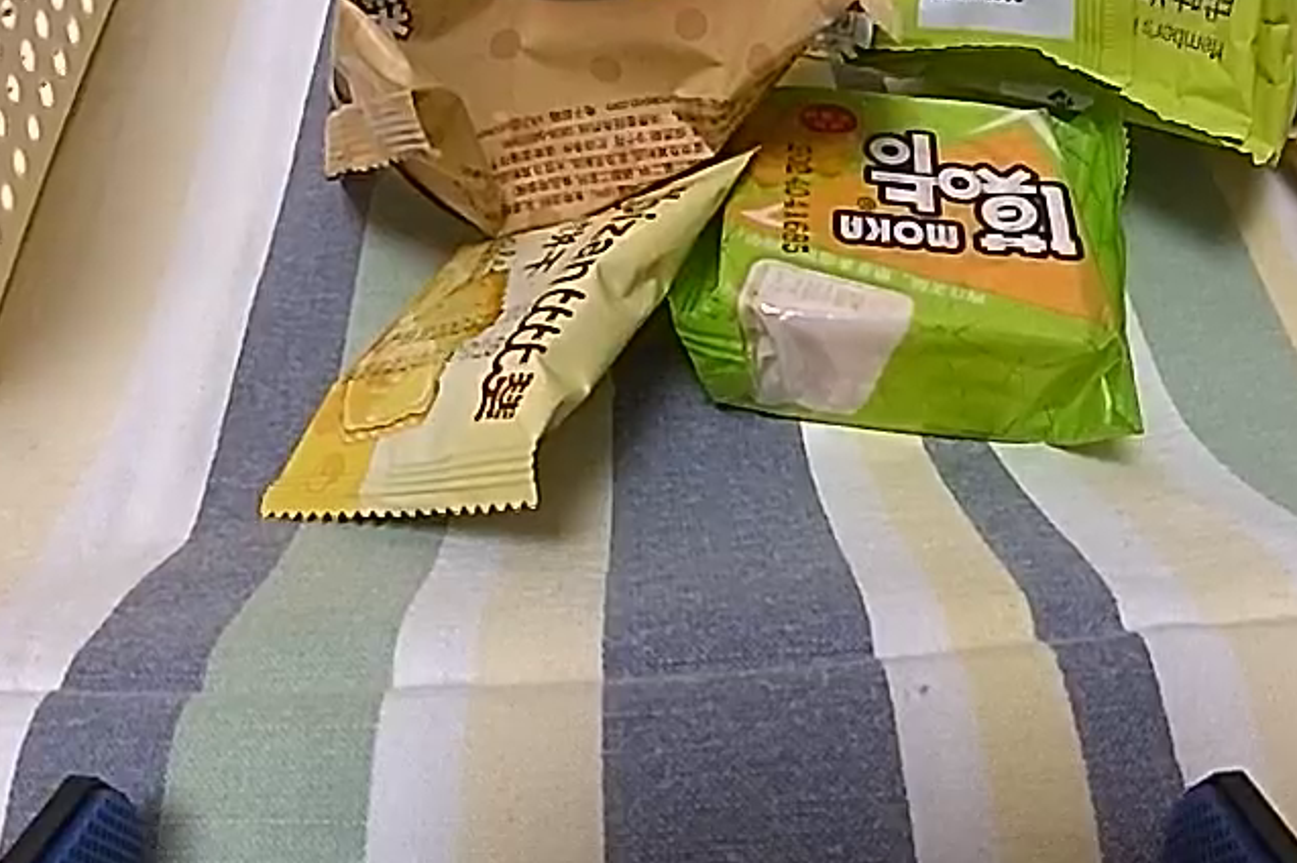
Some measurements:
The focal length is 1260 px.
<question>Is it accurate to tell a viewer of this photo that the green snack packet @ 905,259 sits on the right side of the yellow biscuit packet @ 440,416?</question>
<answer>yes</answer>
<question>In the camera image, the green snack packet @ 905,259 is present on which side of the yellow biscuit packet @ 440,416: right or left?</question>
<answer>right</answer>
